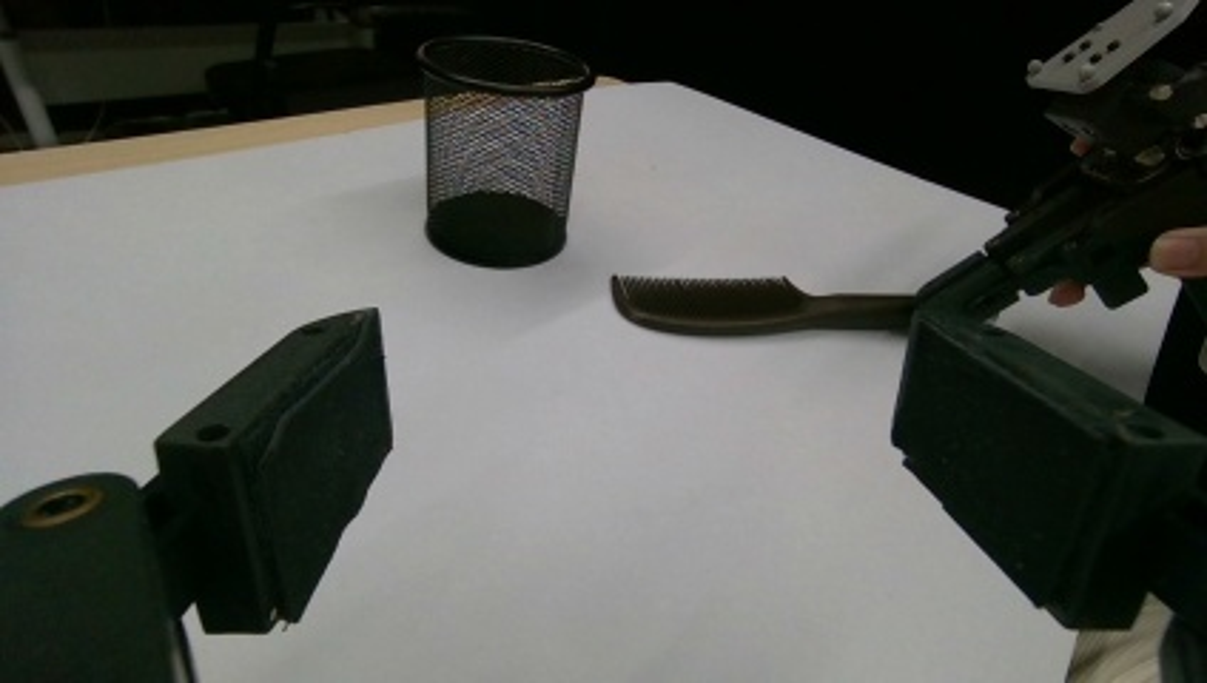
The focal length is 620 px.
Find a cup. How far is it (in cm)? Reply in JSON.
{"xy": [505, 149], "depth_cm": 30.2}
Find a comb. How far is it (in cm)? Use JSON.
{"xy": [713, 303], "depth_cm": 33.5}
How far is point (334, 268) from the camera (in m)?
0.319
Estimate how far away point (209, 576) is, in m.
0.068
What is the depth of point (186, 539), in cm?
6.5
